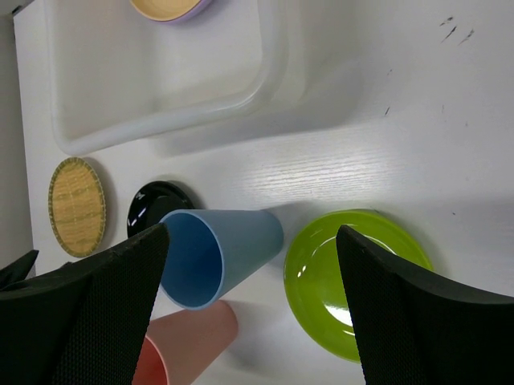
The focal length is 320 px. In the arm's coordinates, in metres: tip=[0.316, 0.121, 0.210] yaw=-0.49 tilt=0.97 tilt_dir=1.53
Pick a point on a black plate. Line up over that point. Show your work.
Black plate: pixel (159, 198)
Where the gripper would land: (365, 204)
Gap right in the image ≈ -0.283 m
Gap up in the image ≈ -0.001 m
Image right, in the arm's axes = (cos(yaw), sin(yaw)) = (cos(-0.49), sin(-0.49)) = (0.882, -0.471)
Image up, in the arm's axes = (-sin(yaw), cos(yaw)) = (0.471, 0.882)
Move = gap right × image right + gap up × image up = -0.283 × (0.882, -0.471) + (-0.001) × (0.471, 0.882) = (-0.250, 0.132) m
New position = tip + move = (0.316, 0.121) + (-0.250, 0.132) = (0.066, 0.253) m
Distance to move = √((-0.250)² + 0.132²) = 0.283 m
Already lined up (within 0.02 m)? 0.283 ≥ 0.02, so no
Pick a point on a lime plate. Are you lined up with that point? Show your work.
Lime plate: pixel (313, 281)
Where the gripper would land: (365, 204)
Gap right in the image ≈ -0.051 m
Gap up in the image ≈ -0.084 m
Image right, in the arm's axes = (cos(yaw), sin(yaw)) = (cos(-0.49), sin(-0.49)) = (0.882, -0.471)
Image up, in the arm's axes = (-sin(yaw), cos(yaw)) = (0.471, 0.882)
Move = gap right × image right + gap up × image up = -0.051 × (0.882, -0.471) + (-0.084) × (0.471, 0.882) = (-0.085, -0.050) m
New position = tip + move = (0.316, 0.121) + (-0.085, -0.050) = (0.231, 0.071) m
Distance to move = √((-0.085)² + (-0.050)²) = 0.099 m
Lined up (within 0.02 m)? 0.099 ≥ 0.02, so no
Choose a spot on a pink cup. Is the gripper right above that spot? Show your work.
Pink cup: pixel (185, 340)
Where the gripper would land: (365, 204)
Gap right in the image ≈ -0.157 m
Gap up in the image ≈ -0.141 m
Image right, in the arm's axes = (cos(yaw), sin(yaw)) = (cos(-0.49), sin(-0.49)) = (0.882, -0.471)
Image up, in the arm's axes = (-sin(yaw), cos(yaw)) = (0.471, 0.882)
Move = gap right × image right + gap up × image up = -0.157 × (0.882, -0.471) + (-0.141) × (0.471, 0.882) = (-0.205, -0.050) m
New position = tip + move = (0.316, 0.121) + (-0.205, -0.050) = (0.111, 0.071) m
Distance to move = √((-0.205)² + (-0.050)²) = 0.211 m
Lined up (within 0.02 m)? 0.211 ≥ 0.02, so no
